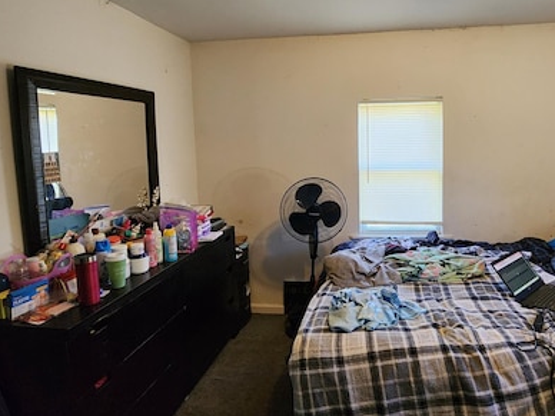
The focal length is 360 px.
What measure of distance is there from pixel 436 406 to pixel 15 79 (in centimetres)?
223

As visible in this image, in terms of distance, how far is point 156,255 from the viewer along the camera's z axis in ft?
7.12

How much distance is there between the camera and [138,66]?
2.56m

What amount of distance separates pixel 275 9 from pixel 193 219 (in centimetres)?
149

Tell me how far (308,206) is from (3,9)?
1928 mm

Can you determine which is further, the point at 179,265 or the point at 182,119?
the point at 182,119

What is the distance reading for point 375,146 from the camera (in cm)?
295

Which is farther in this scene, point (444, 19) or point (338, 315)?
point (444, 19)

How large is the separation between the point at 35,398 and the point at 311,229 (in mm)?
1660

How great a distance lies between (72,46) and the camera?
6.72 ft

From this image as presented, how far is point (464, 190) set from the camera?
2798mm

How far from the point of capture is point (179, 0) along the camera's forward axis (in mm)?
2232

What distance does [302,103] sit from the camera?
3025 millimetres

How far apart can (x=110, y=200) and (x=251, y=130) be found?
50.7 inches

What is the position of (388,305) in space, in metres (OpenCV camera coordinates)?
(0.57, 0.48, 1.82)

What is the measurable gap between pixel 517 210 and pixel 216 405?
257 cm

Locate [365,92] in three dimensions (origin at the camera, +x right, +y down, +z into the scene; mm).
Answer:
(750, -981, 2867)

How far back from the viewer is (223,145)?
10.8 feet

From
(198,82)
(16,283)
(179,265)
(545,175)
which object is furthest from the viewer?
(198,82)

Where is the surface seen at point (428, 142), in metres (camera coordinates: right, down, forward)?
(1.27, -0.56, 2.83)

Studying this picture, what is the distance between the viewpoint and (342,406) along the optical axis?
146 cm

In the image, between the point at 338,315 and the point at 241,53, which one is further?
the point at 241,53

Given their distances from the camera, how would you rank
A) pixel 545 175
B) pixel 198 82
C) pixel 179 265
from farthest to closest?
1. pixel 198 82
2. pixel 545 175
3. pixel 179 265
